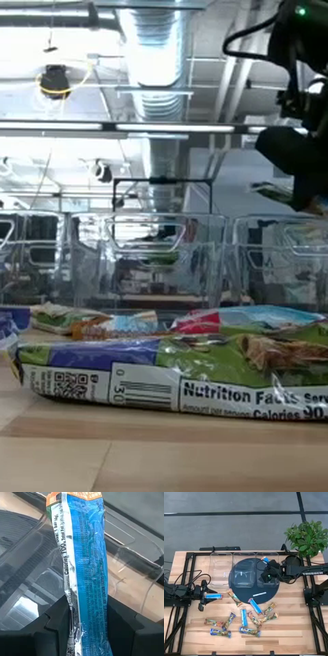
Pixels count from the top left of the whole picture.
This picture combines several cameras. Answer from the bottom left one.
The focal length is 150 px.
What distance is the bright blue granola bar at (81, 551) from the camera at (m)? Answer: 0.088 metres.
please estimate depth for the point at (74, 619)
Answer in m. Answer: 0.085 metres.
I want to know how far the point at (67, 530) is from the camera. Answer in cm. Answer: 8.8 centimetres.
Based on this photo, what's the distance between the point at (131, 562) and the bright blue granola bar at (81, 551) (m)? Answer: 0.253 metres.
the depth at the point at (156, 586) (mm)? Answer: 316 millimetres.
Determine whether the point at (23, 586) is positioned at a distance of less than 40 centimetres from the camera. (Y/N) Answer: Y.
